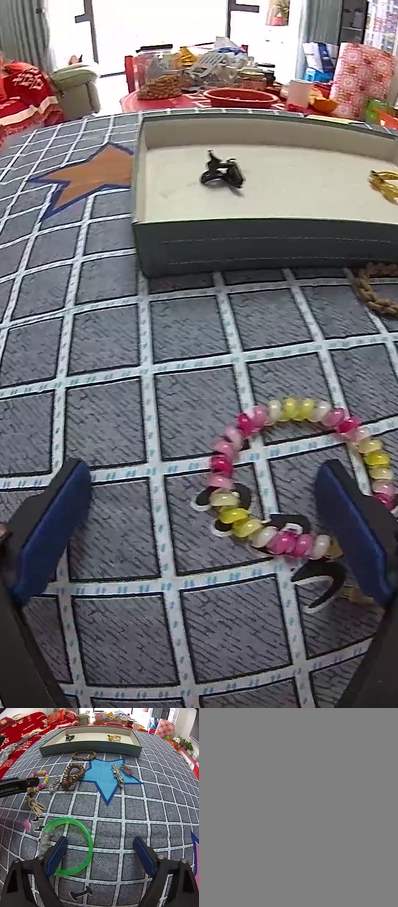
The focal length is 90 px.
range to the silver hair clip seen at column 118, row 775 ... 16.3 cm
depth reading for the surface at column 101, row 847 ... 11.1 cm
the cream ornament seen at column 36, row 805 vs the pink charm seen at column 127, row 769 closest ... the cream ornament
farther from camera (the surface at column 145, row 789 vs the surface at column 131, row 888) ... the surface at column 145, row 789
